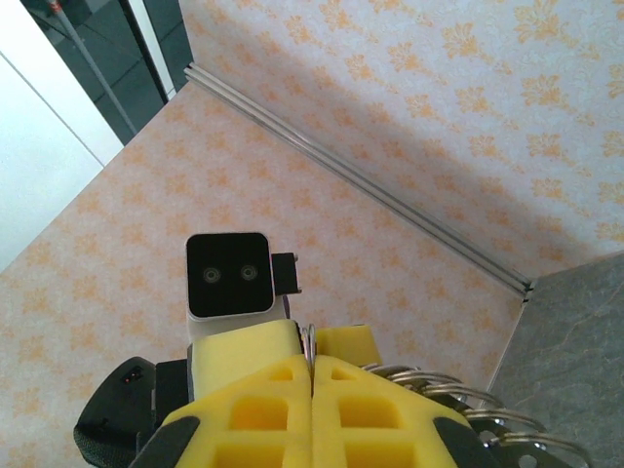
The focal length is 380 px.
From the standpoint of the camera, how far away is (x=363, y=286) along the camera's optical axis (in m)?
0.84

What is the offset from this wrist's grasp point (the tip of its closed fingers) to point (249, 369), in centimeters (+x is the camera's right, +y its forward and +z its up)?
(-1.8, 0.9, -0.2)

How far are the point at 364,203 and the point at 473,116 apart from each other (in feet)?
1.18

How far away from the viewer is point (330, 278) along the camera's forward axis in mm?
839

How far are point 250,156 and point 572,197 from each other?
25.63 inches

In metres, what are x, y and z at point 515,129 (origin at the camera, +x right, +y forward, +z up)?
(0.296, 0.561, 0.151)

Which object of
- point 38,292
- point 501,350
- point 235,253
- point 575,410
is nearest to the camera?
point 235,253

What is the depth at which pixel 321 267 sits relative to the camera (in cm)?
84.4

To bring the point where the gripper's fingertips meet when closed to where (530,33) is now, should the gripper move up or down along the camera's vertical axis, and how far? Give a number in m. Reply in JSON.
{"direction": "up", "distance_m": 0.266}

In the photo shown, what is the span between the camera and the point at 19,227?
2198mm

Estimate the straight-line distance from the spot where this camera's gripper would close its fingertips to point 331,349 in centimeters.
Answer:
1.9

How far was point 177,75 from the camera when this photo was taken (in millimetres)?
2998

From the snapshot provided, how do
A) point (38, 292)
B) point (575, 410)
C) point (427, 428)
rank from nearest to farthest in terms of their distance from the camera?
point (427, 428), point (575, 410), point (38, 292)

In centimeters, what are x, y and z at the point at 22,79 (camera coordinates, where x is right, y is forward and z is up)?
(-136.4, 175.8, 70.4)

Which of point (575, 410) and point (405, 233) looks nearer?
point (575, 410)

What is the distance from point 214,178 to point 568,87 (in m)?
0.68

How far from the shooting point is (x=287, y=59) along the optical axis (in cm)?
72.7

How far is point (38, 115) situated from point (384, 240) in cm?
198.4

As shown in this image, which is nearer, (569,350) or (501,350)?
(569,350)

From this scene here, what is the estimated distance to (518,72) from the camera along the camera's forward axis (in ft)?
1.60

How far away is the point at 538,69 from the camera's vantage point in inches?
18.52

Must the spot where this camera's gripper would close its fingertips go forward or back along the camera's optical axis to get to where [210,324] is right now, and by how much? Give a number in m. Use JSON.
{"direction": "forward", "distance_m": 0.086}

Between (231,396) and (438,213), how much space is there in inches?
33.18

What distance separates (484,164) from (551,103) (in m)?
0.17

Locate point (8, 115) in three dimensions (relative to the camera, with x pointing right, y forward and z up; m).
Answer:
(-1.451, 1.782, 0.544)

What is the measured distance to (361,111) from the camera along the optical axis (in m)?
0.73

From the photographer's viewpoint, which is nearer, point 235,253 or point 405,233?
point 235,253
